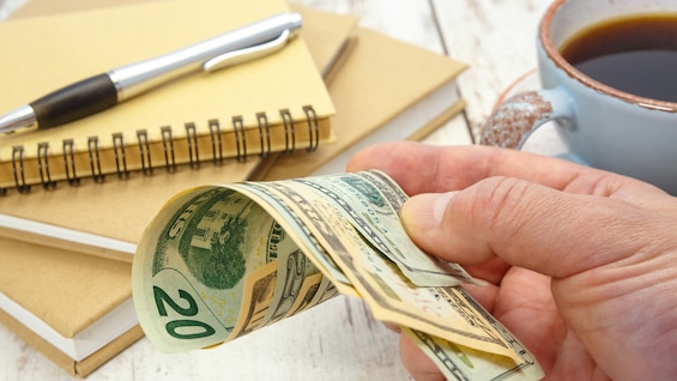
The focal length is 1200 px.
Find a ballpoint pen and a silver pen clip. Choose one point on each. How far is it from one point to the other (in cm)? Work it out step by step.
Ballpoint pen: pixel (146, 74), depth ~ 45.2 cm
Silver pen clip: pixel (247, 53), depth ~ 46.6 cm
Offset across the image ~ 3.9 cm
Depth offset = 46.6 - 45.2 = 1.4 cm
Straight-line distance = sqrt(offset across the image**2 + depth offset**2) = sqrt(3.9**2 + 1.4**2) = 4.1 cm
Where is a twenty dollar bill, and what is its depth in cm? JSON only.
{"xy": [313, 265], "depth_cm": 36.8}
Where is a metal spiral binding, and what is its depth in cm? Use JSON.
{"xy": [122, 159], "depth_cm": 43.7}
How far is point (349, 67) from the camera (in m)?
0.50
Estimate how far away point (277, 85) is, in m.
0.46
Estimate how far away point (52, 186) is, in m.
0.44
